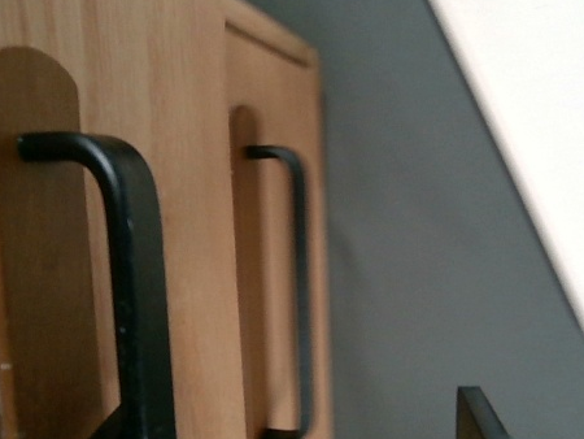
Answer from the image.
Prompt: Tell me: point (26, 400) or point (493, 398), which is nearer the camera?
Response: Point (26, 400)

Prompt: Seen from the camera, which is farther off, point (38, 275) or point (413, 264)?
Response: Point (413, 264)

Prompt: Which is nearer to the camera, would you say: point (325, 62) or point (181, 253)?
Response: Point (181, 253)

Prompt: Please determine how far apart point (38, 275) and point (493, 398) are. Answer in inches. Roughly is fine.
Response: 13 inches

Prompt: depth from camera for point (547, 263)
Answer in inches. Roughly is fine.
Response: 13 inches

